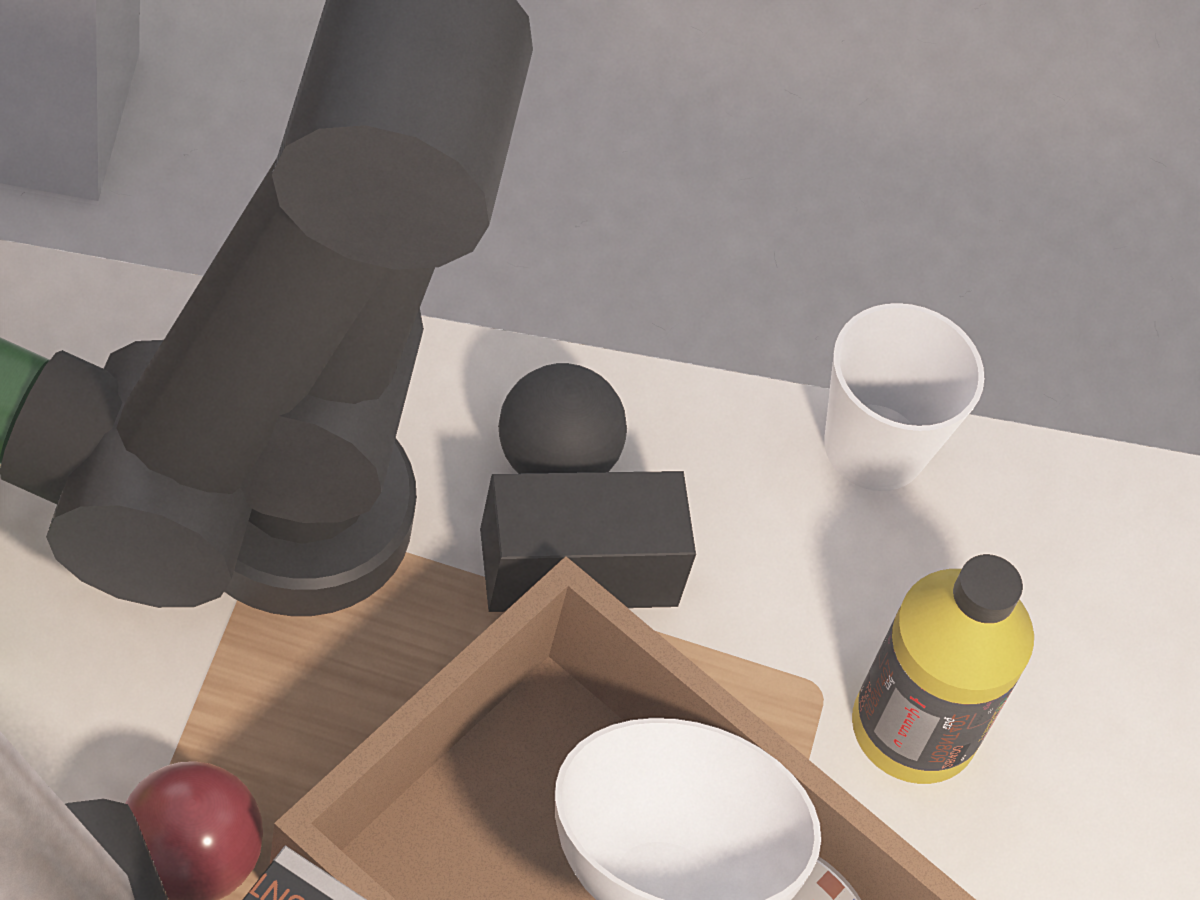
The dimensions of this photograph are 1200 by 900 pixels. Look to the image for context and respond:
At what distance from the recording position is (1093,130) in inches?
114.58

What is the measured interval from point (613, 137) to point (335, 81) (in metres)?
1.740

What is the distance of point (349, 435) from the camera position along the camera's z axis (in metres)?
1.249

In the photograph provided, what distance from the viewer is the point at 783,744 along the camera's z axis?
1291 mm

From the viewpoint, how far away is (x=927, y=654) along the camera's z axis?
1292 millimetres

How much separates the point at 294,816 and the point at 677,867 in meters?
0.179

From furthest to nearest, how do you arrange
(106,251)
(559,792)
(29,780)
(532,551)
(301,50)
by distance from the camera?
(301,50)
(106,251)
(532,551)
(559,792)
(29,780)

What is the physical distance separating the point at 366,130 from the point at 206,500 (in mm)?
273

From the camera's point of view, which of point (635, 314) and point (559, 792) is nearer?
point (559, 792)

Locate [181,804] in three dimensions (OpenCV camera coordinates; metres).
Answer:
(-0.189, 0.160, 1.240)

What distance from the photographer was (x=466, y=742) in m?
1.348

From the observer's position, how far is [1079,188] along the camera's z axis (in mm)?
2864

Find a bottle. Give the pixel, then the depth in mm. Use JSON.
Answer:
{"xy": [944, 671], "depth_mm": 1290}

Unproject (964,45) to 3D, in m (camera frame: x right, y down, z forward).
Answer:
(0.393, -0.436, 2.949)

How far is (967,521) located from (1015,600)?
20.0 cm

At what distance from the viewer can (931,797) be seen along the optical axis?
4.506ft

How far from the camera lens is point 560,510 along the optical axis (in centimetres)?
136.7

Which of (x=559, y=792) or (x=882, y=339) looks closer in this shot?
(x=559, y=792)
